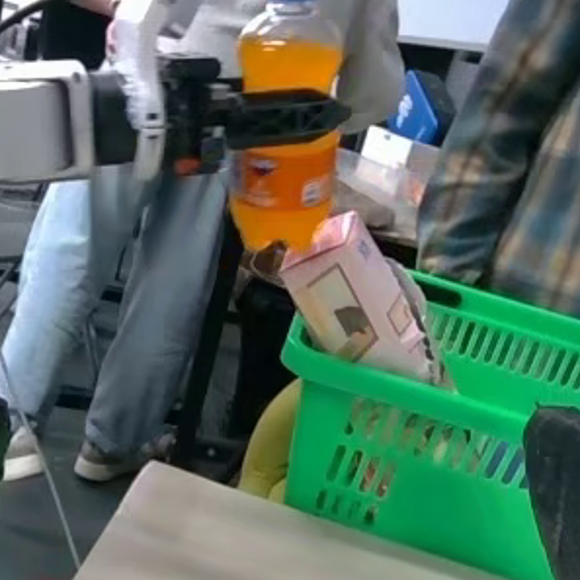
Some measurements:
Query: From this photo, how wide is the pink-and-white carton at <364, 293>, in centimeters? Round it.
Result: 8cm
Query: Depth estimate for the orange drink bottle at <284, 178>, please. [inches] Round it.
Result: 18in
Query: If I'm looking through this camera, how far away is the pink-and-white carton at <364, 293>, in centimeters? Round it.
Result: 51cm
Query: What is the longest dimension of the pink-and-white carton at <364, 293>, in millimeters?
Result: 123mm
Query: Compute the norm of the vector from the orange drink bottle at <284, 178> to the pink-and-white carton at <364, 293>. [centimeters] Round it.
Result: 10cm
